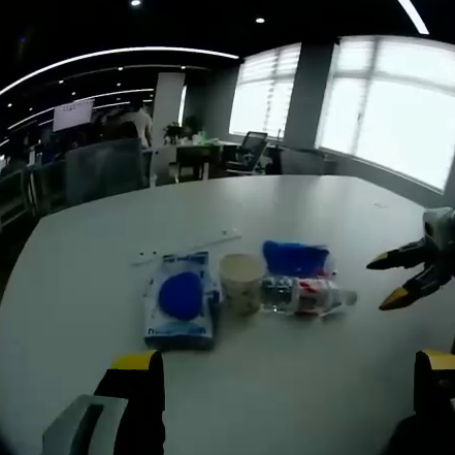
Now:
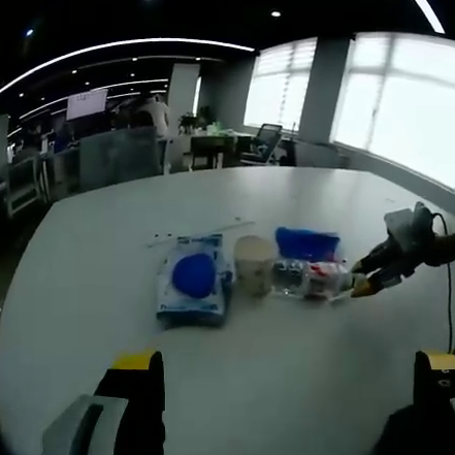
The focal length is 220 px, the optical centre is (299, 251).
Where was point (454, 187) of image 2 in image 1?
[441, 187]
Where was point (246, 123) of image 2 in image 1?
[231, 131]
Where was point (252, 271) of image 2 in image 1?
[239, 291]
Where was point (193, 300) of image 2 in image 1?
[181, 323]
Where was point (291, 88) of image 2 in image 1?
[276, 94]
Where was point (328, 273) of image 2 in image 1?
[318, 290]
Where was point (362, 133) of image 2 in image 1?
[348, 138]
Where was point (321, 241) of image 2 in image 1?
[310, 255]
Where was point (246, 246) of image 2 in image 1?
[232, 265]
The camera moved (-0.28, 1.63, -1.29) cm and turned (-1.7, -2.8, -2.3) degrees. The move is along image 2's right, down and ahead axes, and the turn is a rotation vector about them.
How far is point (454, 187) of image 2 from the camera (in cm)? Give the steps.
Same point in image 1: (441, 187)
Lens distortion: too large to triangulate
Depth ~ 159.0 cm
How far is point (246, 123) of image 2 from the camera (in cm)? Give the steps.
Same point in image 1: (231, 131)
Lens distortion: too large to triangulate
Depth ~ 397.6 cm
